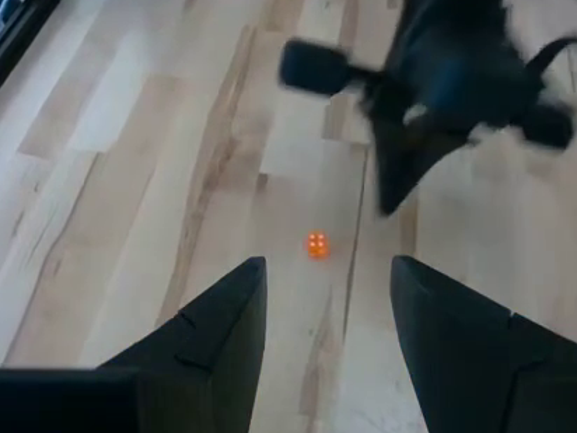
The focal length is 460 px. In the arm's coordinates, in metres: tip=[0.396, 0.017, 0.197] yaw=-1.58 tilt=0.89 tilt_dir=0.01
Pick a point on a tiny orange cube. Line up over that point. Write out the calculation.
Tiny orange cube: pixel (318, 243)
Spot straight below the gripper: (316, 393)
Gap right in the picture ~ 0.005 m
Gap up in the picture ~ 0.105 m
Picture right, in the arm's axes = (cos(yaw), sin(yaw)) = (cos(-1.58), sin(-1.58)) = (-0.009, -1.000)
Picture up, in the arm's axes = (-sin(yaw), cos(yaw)) = (1.000, -0.009)
Move = gap right * picture right + gap up * picture up = 0.005 * (-0.009, -1.000) + 0.105 * (1.000, -0.009) = (0.105, -0.006) m
Target = tip + move = (0.396, 0.017) + (0.105, -0.006) = (0.501, 0.011) m
Length of the move = sqrt(0.105**2 + (-0.006)**2) = 0.105 m
Lined up already (within 0.02 m)? 0.105 >= 0.02, so no
